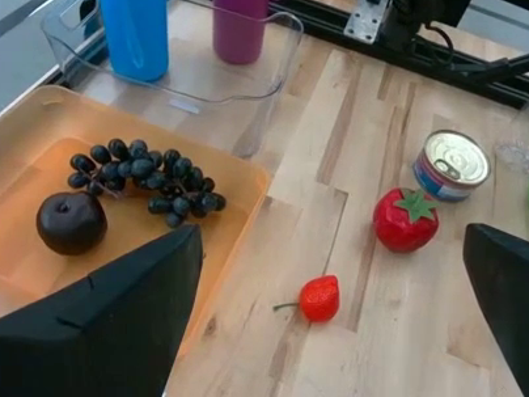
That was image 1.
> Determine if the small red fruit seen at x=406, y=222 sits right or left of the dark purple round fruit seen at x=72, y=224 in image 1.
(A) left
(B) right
B
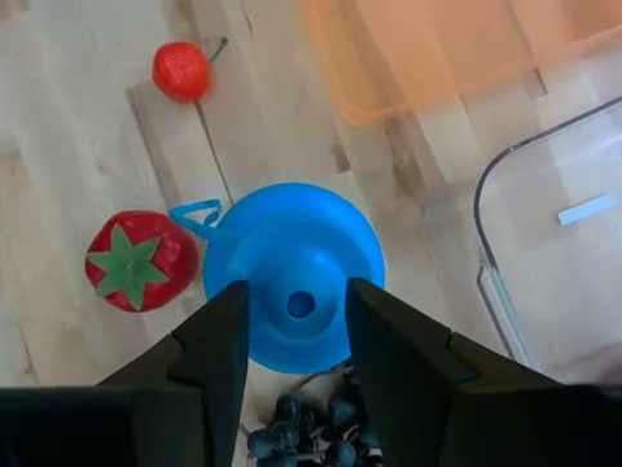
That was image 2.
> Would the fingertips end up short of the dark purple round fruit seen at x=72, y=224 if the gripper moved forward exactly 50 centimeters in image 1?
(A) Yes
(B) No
B
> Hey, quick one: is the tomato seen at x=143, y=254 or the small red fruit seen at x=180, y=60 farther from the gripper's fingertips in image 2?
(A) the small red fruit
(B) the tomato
A
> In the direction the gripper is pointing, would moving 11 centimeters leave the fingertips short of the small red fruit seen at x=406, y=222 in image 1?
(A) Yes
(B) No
A
